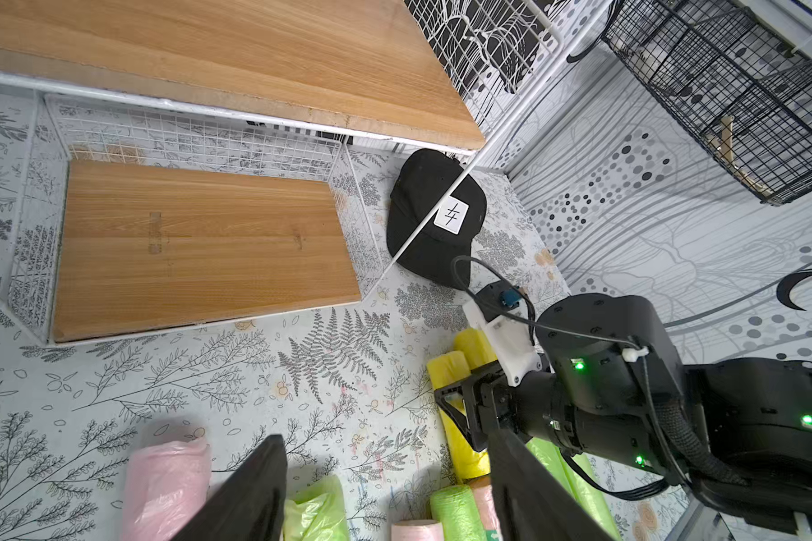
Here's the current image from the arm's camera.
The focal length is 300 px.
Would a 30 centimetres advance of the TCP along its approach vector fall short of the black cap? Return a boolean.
True
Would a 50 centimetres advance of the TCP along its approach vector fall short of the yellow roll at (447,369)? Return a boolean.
False
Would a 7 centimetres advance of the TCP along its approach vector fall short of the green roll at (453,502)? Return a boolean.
True
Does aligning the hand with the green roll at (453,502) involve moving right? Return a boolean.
True
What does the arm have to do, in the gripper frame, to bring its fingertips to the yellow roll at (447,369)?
Using the gripper's own axes, the move from the fingertips to the yellow roll at (447,369) is 7.8 centimetres to the right, 18.7 centimetres down and 22.8 centimetres forward.
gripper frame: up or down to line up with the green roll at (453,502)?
In the gripper frame, pointing straight at the green roll at (453,502) requires the gripper to move down.
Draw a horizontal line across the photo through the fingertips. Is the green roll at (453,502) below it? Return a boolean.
True.
